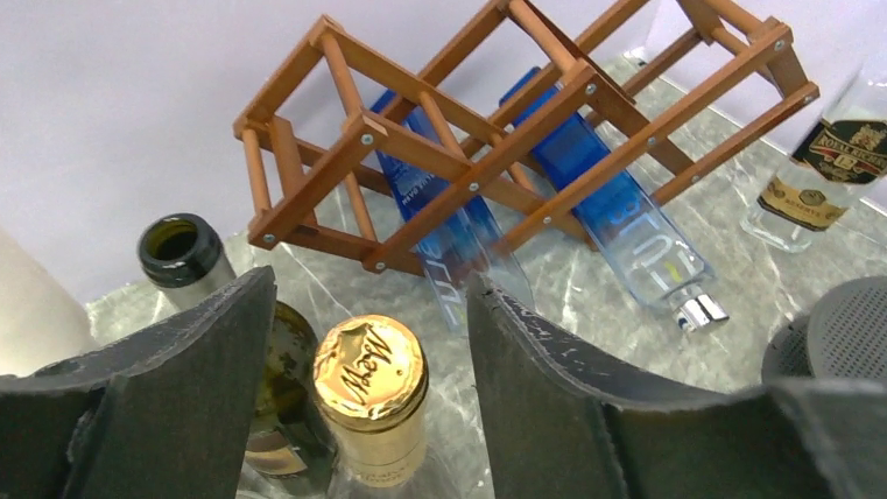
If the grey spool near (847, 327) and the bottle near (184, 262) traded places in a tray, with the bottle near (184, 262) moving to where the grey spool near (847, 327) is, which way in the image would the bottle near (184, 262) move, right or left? right
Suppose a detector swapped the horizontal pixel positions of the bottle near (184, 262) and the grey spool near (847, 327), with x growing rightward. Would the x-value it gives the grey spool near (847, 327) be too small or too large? too small
